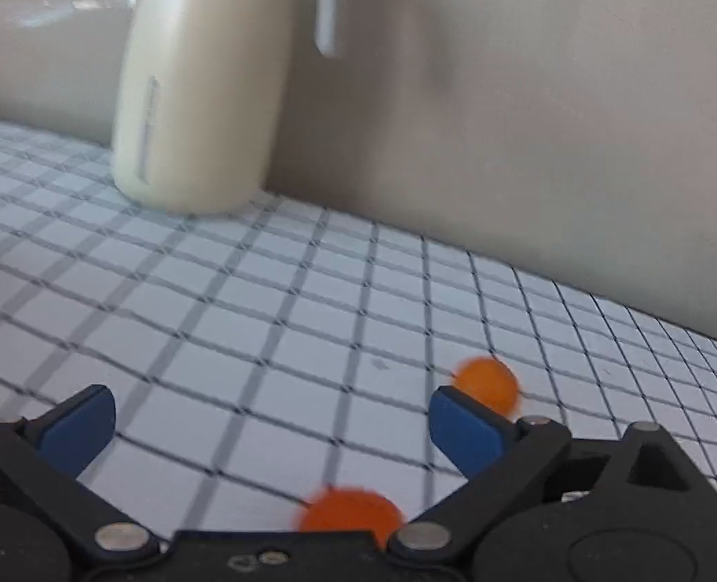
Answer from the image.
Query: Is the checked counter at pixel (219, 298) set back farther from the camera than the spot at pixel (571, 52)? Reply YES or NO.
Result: NO
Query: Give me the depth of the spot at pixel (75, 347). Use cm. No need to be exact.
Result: around 22 centimetres
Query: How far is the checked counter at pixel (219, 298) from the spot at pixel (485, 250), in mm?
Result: around 324 millimetres
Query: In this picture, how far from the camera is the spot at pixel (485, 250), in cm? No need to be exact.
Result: around 53 centimetres
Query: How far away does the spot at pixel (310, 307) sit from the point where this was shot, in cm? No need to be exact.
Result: around 32 centimetres
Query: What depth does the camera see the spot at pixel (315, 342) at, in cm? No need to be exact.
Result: around 29 centimetres
